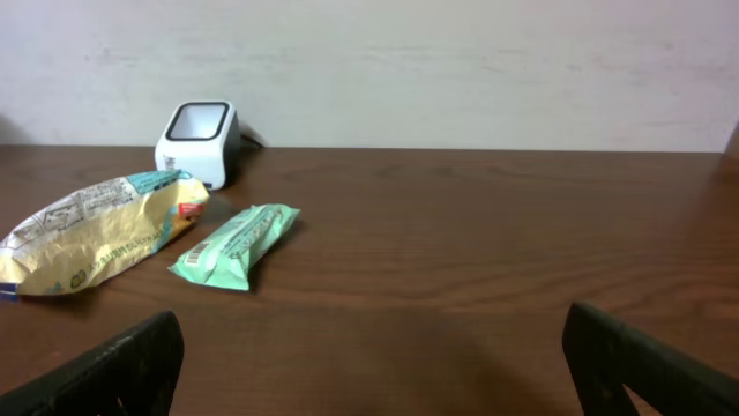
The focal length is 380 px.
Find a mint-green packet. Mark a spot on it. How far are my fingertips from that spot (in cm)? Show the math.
Where the fingertips would meet: at (365, 344), depth ≈ 9.5 cm
Mint-green packet: at (214, 265), depth ≈ 32.7 cm
Ahead = object depth - fingertip depth = 32.7 - 9.5 = 23.2 cm
Right of the fingertips ≈ -13.3 cm
Down from the fingertips ≈ 1.7 cm
Distance = sqrt(ahead^2 + right^2 + down^2) = sqrt(23.2^2 + (-13.3)^2 + 1.7^2) = 26.8 cm
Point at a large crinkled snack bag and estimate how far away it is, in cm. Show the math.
Location: (106, 225)
Edges: (76, 192), (118, 272)
Size in pixels = sqrt((118 - 76)^2 + (272 - 192)^2) = 90 px
Real size ≈ 8.1 cm
Distance from the camera = focal length * real size / size in pixels = 380 * 8.1 / 90 = 34.2 cm
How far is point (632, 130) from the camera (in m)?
0.573
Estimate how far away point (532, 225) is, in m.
0.418
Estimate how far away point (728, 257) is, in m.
0.368
